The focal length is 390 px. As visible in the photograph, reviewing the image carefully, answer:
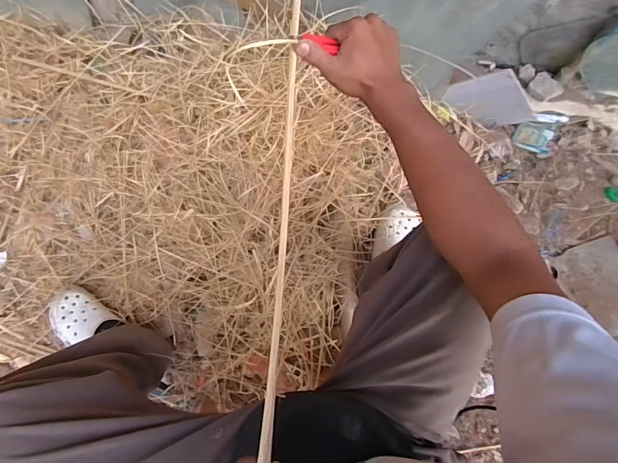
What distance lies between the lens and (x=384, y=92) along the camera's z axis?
459mm

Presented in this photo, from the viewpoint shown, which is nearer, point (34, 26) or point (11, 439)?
point (11, 439)

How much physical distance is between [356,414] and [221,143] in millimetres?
652

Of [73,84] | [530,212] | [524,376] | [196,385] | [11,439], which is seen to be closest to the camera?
[524,376]

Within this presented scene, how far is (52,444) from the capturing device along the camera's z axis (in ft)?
1.264

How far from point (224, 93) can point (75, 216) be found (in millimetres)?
456

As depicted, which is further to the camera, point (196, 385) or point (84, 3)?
point (84, 3)

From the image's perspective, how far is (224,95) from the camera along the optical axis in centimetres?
92.0

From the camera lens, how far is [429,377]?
19.66 inches

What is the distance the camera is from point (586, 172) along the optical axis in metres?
1.079

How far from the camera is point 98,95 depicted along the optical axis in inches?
35.78

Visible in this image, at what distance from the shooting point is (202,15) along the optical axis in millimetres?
958

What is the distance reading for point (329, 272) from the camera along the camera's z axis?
2.747 ft

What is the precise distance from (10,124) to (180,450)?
2.894 ft

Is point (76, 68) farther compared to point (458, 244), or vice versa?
point (76, 68)

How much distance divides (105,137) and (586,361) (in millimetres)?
914

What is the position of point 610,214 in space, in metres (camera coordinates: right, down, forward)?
(0.737, -0.037, 1.077)

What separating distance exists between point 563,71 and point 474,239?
887 mm

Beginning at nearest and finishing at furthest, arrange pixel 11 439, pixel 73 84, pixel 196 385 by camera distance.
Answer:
pixel 11 439 → pixel 196 385 → pixel 73 84

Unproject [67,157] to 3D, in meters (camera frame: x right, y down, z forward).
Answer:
(-0.588, -0.179, 0.876)

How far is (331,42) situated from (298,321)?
1.861ft

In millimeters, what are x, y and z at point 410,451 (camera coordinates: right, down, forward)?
(120, 270, 480)

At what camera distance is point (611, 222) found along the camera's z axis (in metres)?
1.066
